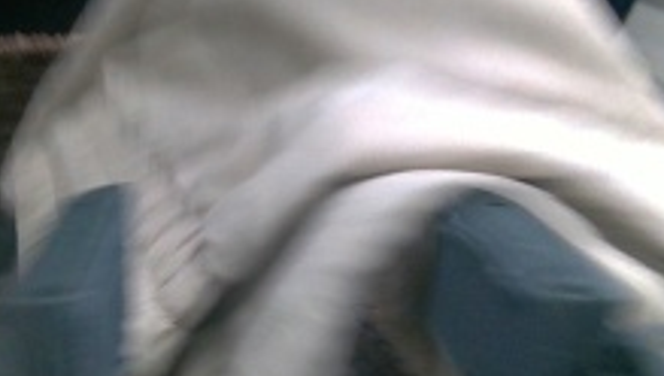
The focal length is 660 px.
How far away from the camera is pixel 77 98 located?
0.206 metres

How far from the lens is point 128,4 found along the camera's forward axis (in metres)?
0.203

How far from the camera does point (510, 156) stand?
0.109 m

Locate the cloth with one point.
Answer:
(368, 13)

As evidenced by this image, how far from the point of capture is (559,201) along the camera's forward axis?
11.2 centimetres

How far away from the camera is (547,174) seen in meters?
0.110
